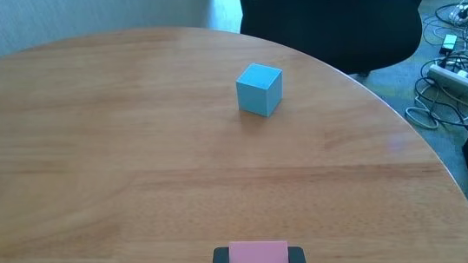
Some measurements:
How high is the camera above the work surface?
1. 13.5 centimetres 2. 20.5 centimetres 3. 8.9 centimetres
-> 2. 20.5 centimetres
